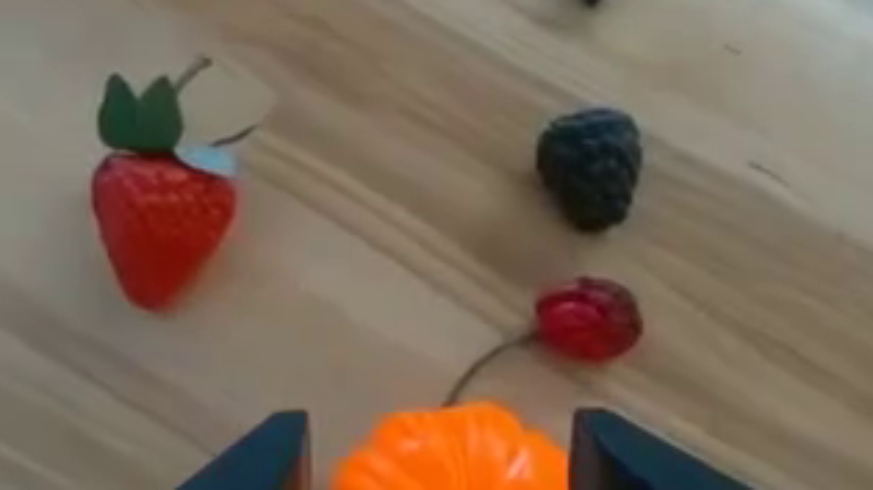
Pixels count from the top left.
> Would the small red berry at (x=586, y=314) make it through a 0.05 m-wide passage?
Yep.
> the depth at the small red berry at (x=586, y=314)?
Approx. 0.19 m.
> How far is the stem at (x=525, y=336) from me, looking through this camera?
Approx. 0.20 m.
